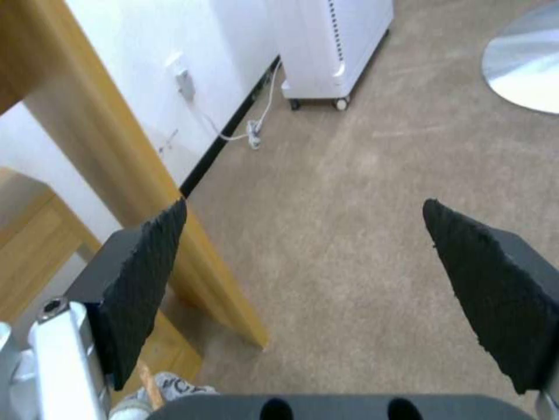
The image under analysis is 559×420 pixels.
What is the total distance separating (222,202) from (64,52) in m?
0.831

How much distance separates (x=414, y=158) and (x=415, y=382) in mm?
543

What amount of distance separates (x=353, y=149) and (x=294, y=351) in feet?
1.976

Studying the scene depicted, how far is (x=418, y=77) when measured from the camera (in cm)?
116.4

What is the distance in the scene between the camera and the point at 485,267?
87mm

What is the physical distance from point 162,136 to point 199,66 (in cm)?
32.0

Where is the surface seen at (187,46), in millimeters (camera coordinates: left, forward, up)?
(418, 1296, 564)

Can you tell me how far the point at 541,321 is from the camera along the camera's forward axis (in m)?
0.070

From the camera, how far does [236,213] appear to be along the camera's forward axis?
1103 mm

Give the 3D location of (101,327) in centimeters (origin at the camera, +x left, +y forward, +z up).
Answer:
(4.6, 7.4, -2.3)

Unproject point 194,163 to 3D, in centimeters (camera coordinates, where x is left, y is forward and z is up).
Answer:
(41.5, 139.6, 17.5)

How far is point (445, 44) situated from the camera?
1220 mm

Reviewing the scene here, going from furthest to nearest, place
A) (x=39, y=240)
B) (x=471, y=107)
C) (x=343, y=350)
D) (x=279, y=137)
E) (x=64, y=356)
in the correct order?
1. (x=279, y=137)
2. (x=471, y=107)
3. (x=343, y=350)
4. (x=39, y=240)
5. (x=64, y=356)

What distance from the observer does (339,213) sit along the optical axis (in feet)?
2.982

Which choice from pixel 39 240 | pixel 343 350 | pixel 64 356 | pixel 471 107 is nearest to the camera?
pixel 64 356

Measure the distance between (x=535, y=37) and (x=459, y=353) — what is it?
962mm

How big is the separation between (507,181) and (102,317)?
0.948m

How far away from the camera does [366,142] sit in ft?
3.458

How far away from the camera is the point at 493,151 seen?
32.26 inches

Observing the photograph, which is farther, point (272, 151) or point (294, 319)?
point (272, 151)

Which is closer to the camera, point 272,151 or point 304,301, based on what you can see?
point 304,301

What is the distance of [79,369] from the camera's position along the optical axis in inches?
2.38

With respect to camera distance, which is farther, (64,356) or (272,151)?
(272,151)
